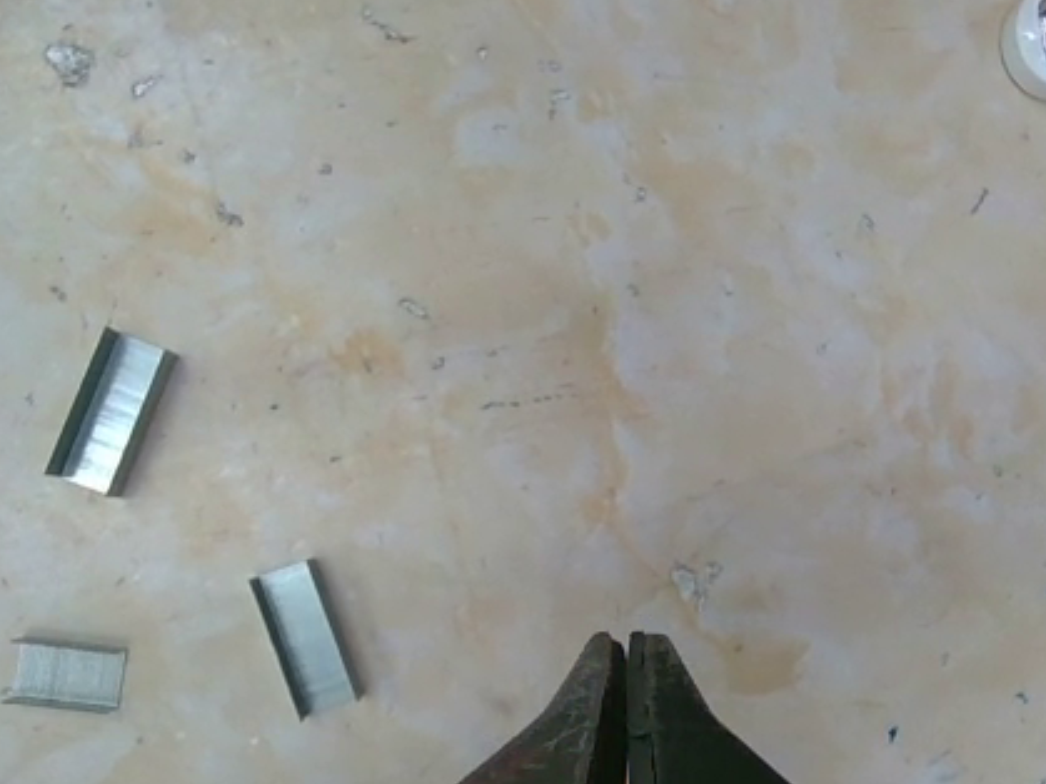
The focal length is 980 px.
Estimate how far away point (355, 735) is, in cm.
21.2
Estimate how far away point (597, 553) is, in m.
0.222
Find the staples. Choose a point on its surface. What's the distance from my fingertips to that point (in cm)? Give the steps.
Where the fingertips would meet: at (634, 655), depth ≈ 14.9 cm
Staples: at (305, 640), depth ≈ 21.0 cm
Ahead = object depth - fingertip depth = 21.0 - 14.9 = 6.1 cm
Right of the fingertips ≈ -7.2 cm
Down from the fingertips ≈ 0.5 cm
Straight-line distance = √(ahead² + right² + down²) = √(6.1² + (-7.2)² + 0.5²) = 9.4 cm
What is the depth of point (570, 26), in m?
0.221
